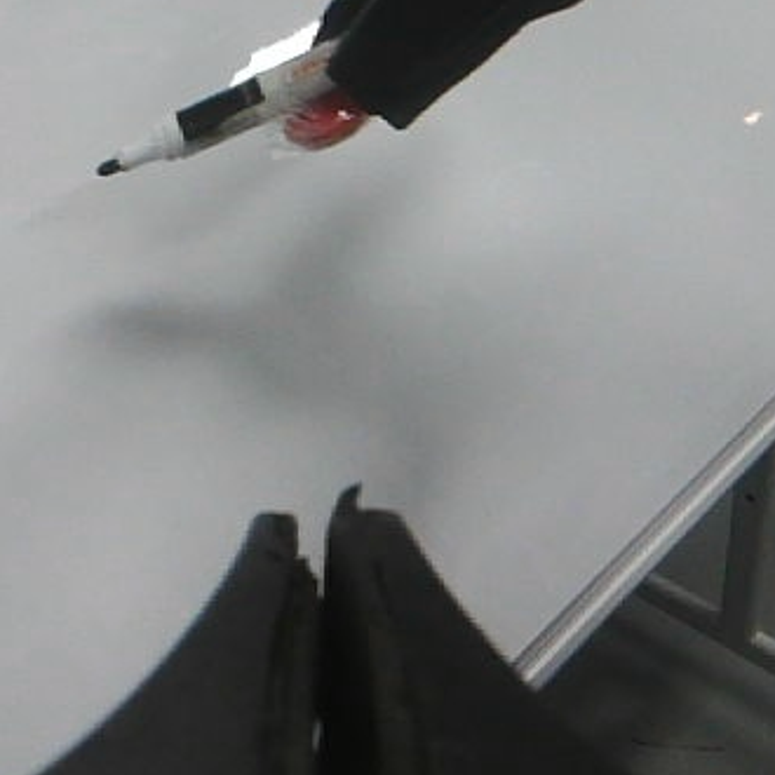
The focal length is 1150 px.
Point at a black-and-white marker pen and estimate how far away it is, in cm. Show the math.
Pixel: (275, 92)
Endpoints: (99, 176), (324, 70)
Span in the image = √((324 − 99)² + (176 − 70)²) = 249 px
True span ≈ 8.0 cm
Distance = focal length × true span / span in the image = 1150 × 8.0 / 249 = 36.9 cm
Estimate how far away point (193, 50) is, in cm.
44.8
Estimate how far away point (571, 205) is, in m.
0.542
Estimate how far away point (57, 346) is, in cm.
40.7
